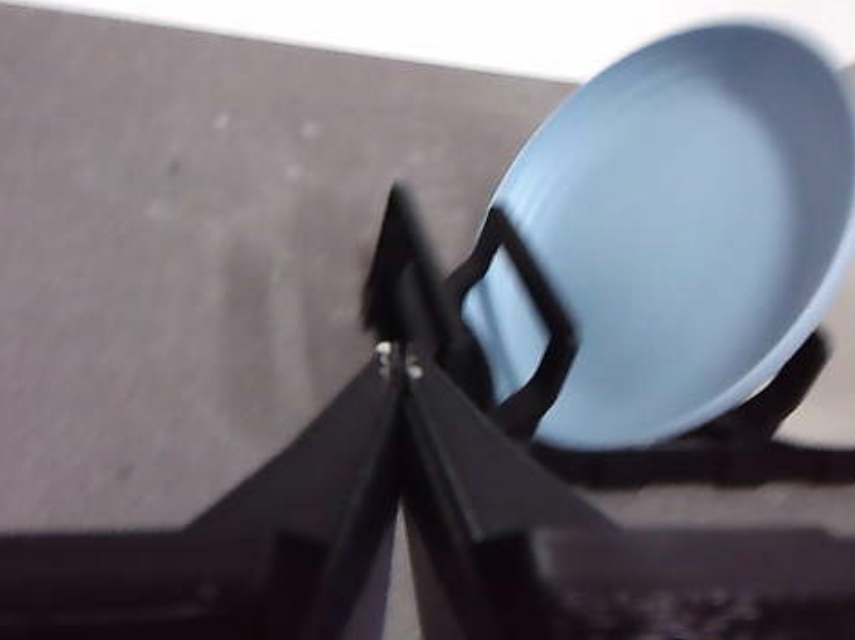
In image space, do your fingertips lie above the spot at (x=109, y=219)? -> No.
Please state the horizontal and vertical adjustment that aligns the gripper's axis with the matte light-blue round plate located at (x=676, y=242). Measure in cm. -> Move the gripper 12.6 cm to the right and 7.5 cm down.
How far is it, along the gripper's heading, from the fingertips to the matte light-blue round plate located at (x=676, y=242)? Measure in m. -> About 0.232 m.
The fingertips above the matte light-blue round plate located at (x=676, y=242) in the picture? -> No.
